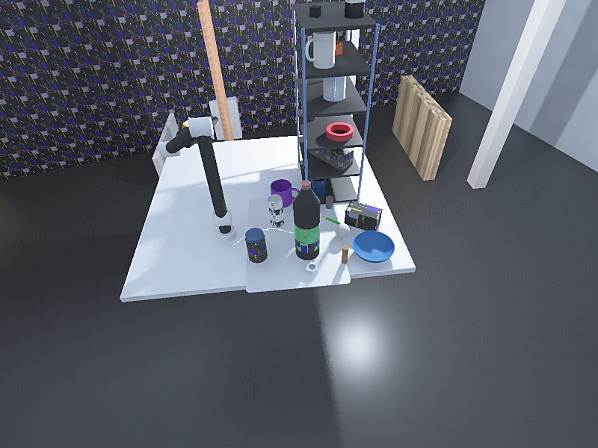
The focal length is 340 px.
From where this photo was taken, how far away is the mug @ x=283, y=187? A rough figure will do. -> 146cm
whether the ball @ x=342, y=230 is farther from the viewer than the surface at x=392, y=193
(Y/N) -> N
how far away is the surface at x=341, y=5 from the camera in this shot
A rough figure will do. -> 117cm
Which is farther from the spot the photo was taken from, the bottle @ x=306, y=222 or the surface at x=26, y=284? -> the surface at x=26, y=284
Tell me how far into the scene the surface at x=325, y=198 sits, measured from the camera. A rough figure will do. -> 145cm
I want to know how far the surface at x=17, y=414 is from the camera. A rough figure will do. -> 169cm
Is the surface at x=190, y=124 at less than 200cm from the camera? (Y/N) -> Y
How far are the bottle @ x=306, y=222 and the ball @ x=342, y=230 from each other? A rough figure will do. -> 21cm
